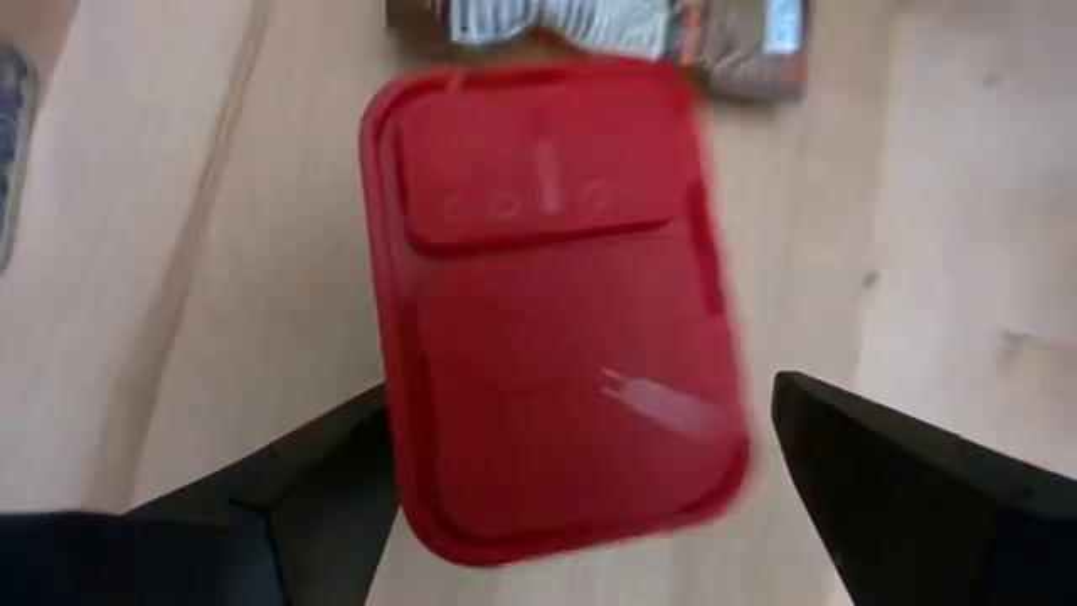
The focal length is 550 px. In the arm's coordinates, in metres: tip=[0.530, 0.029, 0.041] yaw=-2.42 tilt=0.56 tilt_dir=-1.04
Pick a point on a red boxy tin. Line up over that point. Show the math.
Red boxy tin: at (556, 303)
Where the gripper would land: (596, 398)
Offset right in the image ~ -0.014 m
Offset up in the image ~ 0.012 m
Image right, in the arm's axes = (cos(yaw), sin(yaw)) = (cos(-2.42), sin(-2.42)) = (-0.751, -0.661)
Image up, in the arm's axes = (-sin(yaw), cos(yaw)) = (0.661, -0.751)
Move = offset right * image right + offset up * image up = -0.014 * (-0.751, -0.661) + 0.012 * (0.661, -0.751) = (0.018, 0.000) m
New position = tip + move = (0.530, 0.029) + (0.018, 0.000) = (0.548, 0.029) m
Distance to move = sqrt(0.018**2 + 0.000**2) = 0.018 m
Lined up to begin with (within 0.02 m)? 0.018 < 0.02, so yes
